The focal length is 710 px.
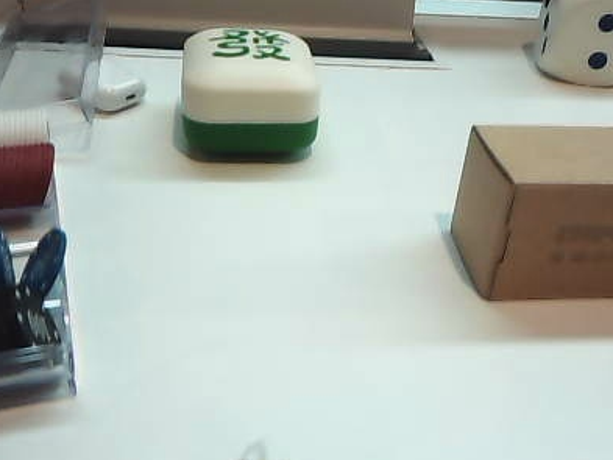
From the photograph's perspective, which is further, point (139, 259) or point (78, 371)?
point (139, 259)

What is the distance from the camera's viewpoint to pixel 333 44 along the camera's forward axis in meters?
0.64

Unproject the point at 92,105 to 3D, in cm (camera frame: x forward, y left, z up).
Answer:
(48.5, 14.5, 8.5)

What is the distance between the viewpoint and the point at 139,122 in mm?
486

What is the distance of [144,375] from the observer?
0.30 metres

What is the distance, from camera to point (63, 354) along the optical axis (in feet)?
0.90

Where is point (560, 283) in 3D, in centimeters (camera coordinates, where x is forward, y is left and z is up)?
(35.0, -12.6, -2.6)

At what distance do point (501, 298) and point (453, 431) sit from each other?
91mm

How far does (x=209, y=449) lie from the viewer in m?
0.27

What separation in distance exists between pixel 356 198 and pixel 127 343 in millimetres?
169

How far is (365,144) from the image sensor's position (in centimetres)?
48.3

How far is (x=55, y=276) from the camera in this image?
30.4 cm

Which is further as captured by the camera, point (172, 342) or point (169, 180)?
point (169, 180)

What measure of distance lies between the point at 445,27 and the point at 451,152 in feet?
0.89

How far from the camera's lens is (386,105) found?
540 millimetres

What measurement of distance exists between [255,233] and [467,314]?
121 mm

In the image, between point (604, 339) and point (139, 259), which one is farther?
point (139, 259)
